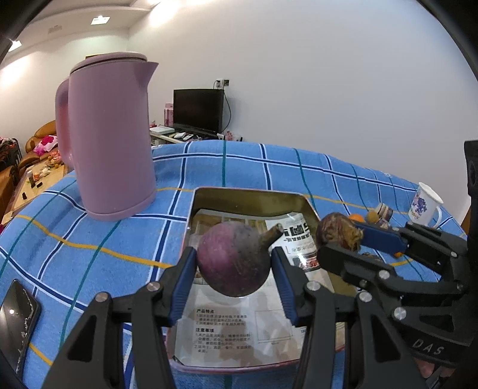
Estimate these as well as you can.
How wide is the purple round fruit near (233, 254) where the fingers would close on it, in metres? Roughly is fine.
About 0.04 metres.
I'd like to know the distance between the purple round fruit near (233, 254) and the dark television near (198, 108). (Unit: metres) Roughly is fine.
Looks like 1.91 metres.
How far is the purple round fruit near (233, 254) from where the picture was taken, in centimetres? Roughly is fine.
That's 10 centimetres.
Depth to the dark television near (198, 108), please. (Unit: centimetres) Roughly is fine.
It's roughly 167 centimetres from the lens.
